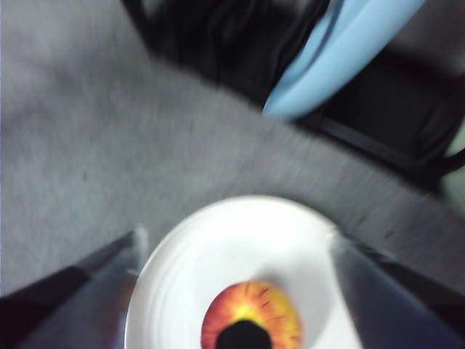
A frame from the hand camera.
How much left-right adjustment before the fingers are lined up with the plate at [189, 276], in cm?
left: 4.2 cm
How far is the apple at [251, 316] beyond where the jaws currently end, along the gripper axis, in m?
0.049 m
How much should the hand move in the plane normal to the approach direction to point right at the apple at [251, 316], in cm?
right: 0.8 cm; down: 9.0 cm
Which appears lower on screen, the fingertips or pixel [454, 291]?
pixel [454, 291]
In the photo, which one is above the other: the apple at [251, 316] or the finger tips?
the finger tips
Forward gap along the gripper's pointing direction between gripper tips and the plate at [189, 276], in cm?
11.9 cm
